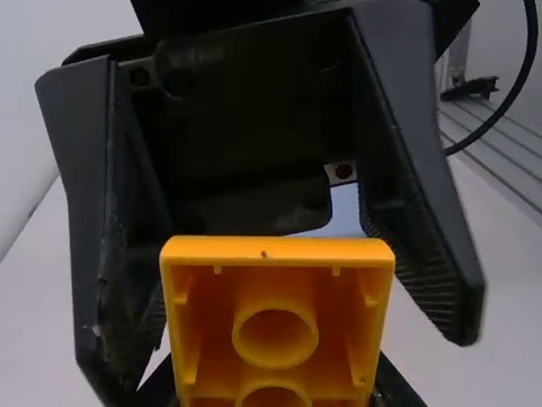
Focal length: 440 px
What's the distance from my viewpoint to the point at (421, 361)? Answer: It's 377 mm away.
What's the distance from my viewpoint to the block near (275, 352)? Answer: It's 70 mm away.
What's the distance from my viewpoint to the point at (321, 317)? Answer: It's 72 mm away.
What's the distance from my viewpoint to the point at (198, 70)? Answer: It's 116 mm away.
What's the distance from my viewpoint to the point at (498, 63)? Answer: It's 845 mm away.
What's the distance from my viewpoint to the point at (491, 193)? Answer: It's 599 mm away.
